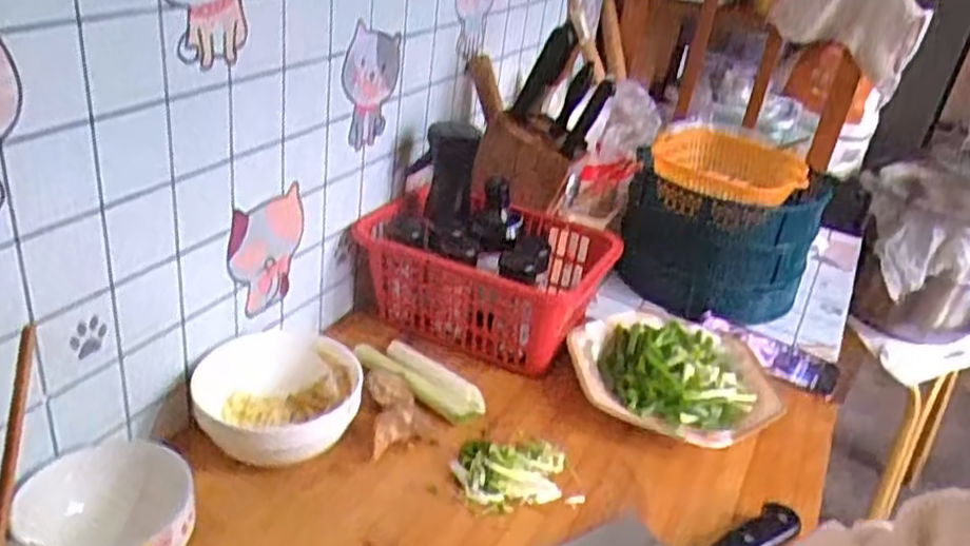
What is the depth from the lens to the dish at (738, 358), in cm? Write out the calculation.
Opposite edges: (565, 343), (783, 413)
Real size parallel to the image plane ~ 22.5 cm
Apparent size = sqrt((783 - 565)**2 + (413 - 343)**2) = 229 px
Focal length ~ 790 px
Depth = focal length * real size / apparent size = 790 * 22.5 / 229 = 77.6 cm
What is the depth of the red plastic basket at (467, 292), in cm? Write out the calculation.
Opposite edges: (350, 231), (593, 299)
Real size parallel to the image plane ~ 26.7 cm
Apparent size = sqrt((593 - 350)**2 + (299 - 231)**2) = 252 px
Depth = focal length * real size / apparent size = 790 * 26.7 / 252 = 83.7 cm
